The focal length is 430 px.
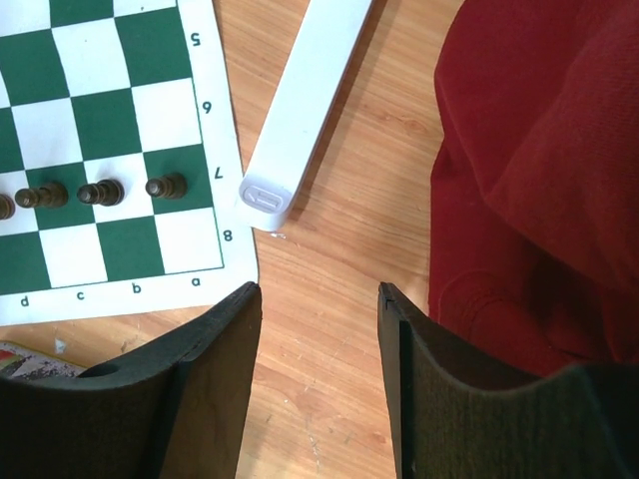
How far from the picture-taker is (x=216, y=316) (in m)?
0.11

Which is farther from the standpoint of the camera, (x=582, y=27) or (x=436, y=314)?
(x=436, y=314)

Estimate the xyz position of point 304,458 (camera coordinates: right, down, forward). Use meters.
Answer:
(-0.010, 0.141, 0.277)

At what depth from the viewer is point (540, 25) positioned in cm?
18.2

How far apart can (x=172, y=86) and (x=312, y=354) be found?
0.18 m

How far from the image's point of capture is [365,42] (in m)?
0.23

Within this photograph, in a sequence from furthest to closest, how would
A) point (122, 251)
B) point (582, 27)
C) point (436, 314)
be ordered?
point (122, 251)
point (436, 314)
point (582, 27)

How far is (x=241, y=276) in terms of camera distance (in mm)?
259

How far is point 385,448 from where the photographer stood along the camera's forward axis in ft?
0.89

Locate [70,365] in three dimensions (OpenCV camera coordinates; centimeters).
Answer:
(-15.8, 8.0, 27.7)

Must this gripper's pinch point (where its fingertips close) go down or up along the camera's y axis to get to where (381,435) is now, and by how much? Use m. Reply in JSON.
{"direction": "down", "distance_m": 0.105}

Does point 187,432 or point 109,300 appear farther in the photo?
point 109,300

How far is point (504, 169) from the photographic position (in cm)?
14.7

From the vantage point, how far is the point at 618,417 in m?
0.03

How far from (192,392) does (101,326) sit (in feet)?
0.74

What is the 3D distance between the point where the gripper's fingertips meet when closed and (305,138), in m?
0.10

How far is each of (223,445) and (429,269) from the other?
0.17 meters

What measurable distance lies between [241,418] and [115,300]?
0.591ft

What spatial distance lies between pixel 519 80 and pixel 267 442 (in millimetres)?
251

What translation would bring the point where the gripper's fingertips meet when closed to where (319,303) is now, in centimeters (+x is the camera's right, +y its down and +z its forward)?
(0.1, 2.0, 11.0)

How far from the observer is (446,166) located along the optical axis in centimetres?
22.7

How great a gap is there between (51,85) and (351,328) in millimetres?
226

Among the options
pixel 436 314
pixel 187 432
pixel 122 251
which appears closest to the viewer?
pixel 187 432

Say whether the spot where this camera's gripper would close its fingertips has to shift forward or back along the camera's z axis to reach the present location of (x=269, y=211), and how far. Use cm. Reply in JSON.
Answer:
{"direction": "forward", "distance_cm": 7.5}

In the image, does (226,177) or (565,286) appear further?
(226,177)

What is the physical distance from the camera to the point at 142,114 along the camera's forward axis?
0.25m

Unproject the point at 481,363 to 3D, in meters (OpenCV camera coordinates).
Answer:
(0.030, 0.023, 0.077)
